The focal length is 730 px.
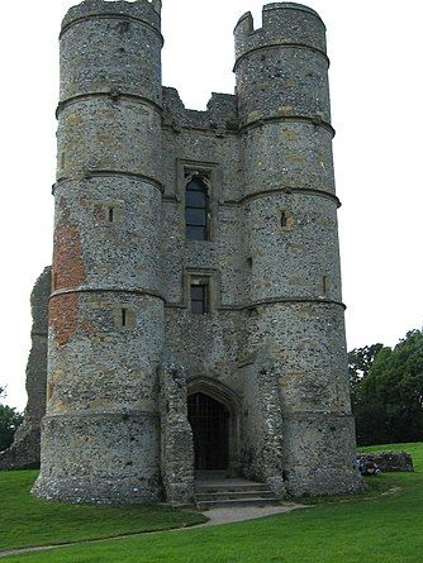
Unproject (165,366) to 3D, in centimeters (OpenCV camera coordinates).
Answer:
(-134, 245, 2131)

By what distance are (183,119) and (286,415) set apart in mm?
10683

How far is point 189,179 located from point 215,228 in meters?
2.01

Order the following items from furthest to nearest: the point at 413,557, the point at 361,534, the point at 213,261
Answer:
1. the point at 213,261
2. the point at 361,534
3. the point at 413,557

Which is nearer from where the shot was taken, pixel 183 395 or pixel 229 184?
pixel 183 395

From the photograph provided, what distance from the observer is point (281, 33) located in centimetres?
2509

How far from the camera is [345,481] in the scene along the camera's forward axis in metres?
22.1

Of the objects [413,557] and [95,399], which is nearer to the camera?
[413,557]

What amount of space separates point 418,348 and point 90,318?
4284 cm

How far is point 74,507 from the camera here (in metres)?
18.9

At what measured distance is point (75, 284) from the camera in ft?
70.2

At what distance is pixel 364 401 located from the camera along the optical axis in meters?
57.6

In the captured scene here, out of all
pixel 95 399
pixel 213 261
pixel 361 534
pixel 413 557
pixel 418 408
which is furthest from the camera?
pixel 418 408

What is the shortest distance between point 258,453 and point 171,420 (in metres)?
3.37

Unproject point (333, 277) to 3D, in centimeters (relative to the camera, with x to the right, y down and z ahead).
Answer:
(401, -13, 2402)

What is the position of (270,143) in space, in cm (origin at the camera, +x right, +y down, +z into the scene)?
(199, -466, 2451)

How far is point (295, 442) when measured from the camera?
72.2 feet

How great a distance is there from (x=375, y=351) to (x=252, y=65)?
5095 centimetres

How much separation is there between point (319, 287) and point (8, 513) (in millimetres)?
11431

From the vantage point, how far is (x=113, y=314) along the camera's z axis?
832 inches

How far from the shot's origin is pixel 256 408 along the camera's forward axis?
2247 cm

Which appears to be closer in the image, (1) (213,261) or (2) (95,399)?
(2) (95,399)

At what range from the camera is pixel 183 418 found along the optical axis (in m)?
20.3
